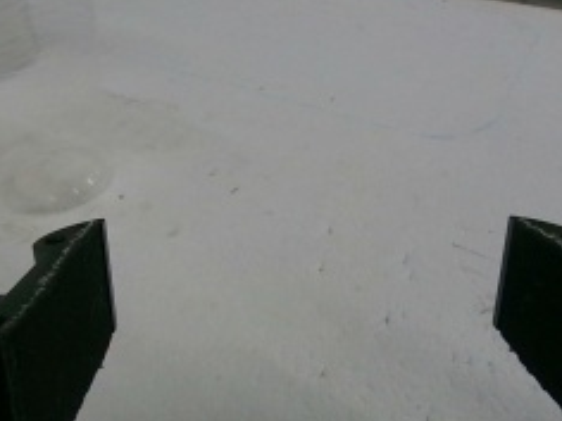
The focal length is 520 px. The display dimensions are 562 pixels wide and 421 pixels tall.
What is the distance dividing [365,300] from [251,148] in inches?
3.73

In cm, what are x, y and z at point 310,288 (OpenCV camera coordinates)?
(0.9, 2.5, 16.6)

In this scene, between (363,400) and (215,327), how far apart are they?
0.154 ft

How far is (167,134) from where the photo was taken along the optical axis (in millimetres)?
237

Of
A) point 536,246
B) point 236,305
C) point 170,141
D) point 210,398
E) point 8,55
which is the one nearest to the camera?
point 536,246

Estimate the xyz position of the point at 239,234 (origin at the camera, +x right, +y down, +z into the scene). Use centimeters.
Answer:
(-1.5, 0.9, 18.5)

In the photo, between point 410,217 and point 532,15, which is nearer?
point 410,217

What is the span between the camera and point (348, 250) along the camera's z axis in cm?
17.9

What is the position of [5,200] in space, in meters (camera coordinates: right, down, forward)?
(-0.108, -0.004, 0.197)

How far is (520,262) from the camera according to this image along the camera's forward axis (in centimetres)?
9.5

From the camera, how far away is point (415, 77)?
283 millimetres

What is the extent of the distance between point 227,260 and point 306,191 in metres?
0.05

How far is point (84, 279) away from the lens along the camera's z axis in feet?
0.28

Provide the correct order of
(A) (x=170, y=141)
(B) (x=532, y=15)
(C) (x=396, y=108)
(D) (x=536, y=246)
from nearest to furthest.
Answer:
(D) (x=536, y=246) < (A) (x=170, y=141) < (C) (x=396, y=108) < (B) (x=532, y=15)

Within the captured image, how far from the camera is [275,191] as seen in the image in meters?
0.20

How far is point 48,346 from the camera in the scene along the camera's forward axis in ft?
0.24

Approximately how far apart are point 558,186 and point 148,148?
169mm

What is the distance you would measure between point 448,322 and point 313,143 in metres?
0.10

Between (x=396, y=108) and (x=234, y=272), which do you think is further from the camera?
(x=396, y=108)

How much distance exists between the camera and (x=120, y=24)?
34.1 cm

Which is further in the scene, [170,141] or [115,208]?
[170,141]

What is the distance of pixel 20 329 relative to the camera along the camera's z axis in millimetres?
66

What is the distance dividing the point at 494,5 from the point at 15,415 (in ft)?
1.29
